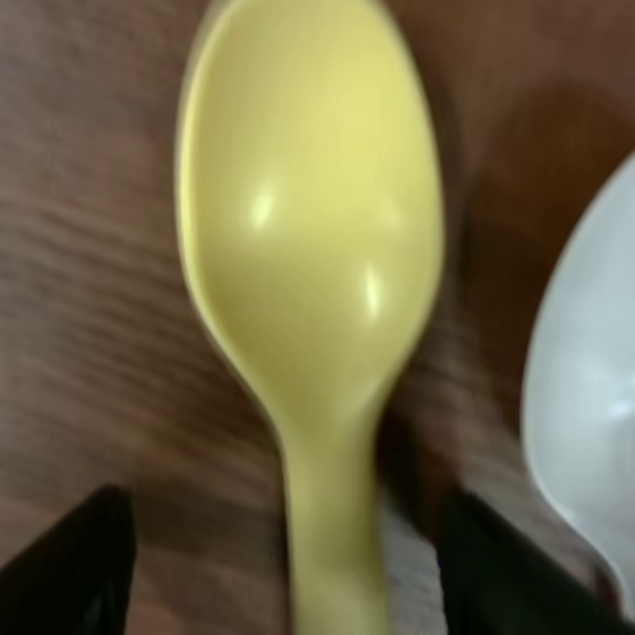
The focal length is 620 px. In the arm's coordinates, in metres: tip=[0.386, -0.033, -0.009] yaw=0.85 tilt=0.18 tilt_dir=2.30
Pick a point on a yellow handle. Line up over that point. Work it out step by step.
Yellow handle: pixel (339, 590)
Spot straight below the gripper: (284, 517)
Gap right in the image: about 0.009 m
Gap up in the image: about -0.010 m
Image right, in the arm's axes = (cos(yaw), sin(yaw)) = (cos(0.85), sin(0.85)) = (0.660, 0.751)
Image up, in the arm's axes = (-sin(yaw), cos(yaw)) = (-0.751, 0.660)
Move = gap right * image right + gap up * image up = 0.009 * (0.660, 0.751) + (-0.010) * (-0.751, 0.660) = (0.013, 0.000) m
Target = tip + move = (0.386, -0.033) + (0.013, 0.000) = (0.399, -0.033) m
Length of the move = sqrt(0.013^2 + 0.000^2) = 0.013 m
Lined up before moving (within 0.02 m)? 0.013 < 0.02, so yes
